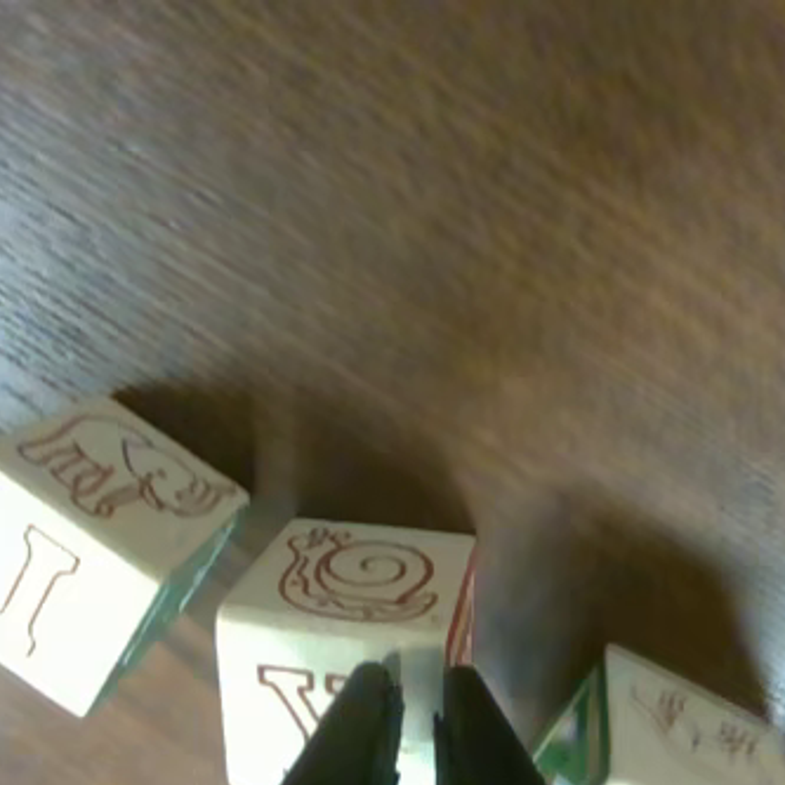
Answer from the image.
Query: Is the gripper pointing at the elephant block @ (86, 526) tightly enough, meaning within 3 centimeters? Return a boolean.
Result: False
